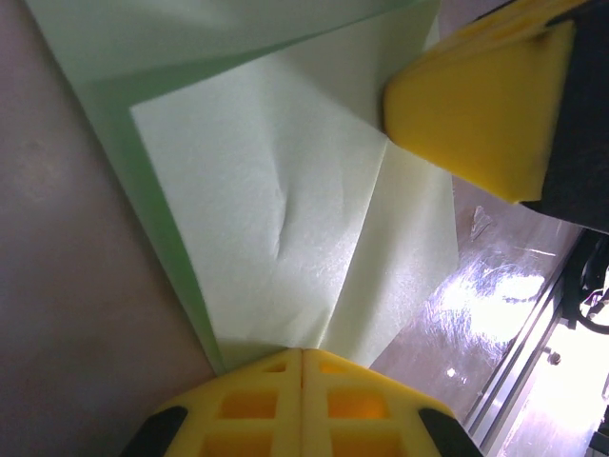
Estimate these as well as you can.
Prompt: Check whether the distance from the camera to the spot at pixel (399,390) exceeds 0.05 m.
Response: yes

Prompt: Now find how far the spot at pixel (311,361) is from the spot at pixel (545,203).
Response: 0.059 m

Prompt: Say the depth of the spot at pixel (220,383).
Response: 0.073 m

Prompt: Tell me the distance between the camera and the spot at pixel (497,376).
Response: 0.212 m

